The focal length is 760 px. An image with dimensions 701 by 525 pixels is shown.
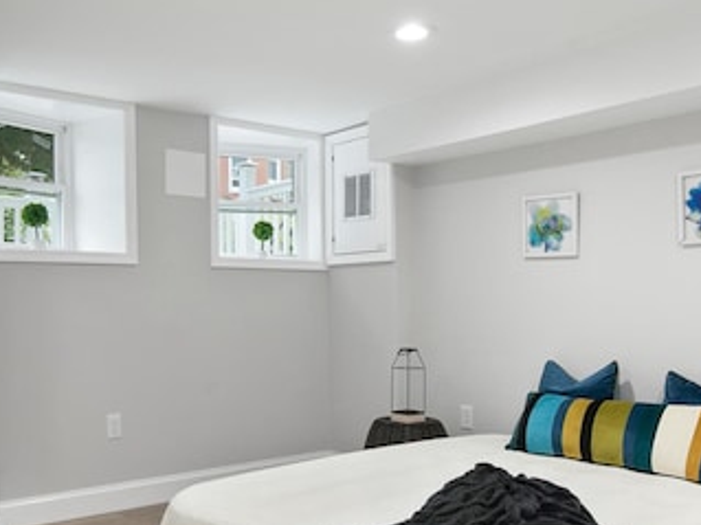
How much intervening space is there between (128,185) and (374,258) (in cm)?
156

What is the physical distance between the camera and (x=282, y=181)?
17.3 ft

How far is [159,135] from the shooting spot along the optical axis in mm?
4397

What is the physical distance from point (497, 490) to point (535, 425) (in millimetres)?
1254

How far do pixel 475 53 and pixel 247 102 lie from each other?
1.37 meters

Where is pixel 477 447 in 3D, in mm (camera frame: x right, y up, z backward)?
(603, -887, -3618)

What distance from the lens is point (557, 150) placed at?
4093 mm

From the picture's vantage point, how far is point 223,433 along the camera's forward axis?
458cm

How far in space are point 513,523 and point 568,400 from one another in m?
1.58

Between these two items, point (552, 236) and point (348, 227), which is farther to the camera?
point (348, 227)

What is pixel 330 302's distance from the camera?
5156 millimetres

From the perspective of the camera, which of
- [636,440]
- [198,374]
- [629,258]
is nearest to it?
[636,440]

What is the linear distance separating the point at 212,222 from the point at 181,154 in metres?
0.44

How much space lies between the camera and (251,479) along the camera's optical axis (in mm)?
2786

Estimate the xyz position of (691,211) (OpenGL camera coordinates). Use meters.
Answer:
(1.51, 0.21, -3.56)

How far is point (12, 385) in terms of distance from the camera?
3720 mm

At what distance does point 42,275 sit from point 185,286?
2.84ft

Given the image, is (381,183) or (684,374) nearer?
(684,374)

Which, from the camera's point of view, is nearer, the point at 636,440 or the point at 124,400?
the point at 636,440

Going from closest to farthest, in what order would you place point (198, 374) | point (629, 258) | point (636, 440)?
1. point (636, 440)
2. point (629, 258)
3. point (198, 374)

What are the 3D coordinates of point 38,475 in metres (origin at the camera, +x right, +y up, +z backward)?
(-1.65, -1.12, -3.78)

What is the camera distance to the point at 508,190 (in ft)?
14.1

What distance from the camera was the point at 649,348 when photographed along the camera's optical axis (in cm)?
368
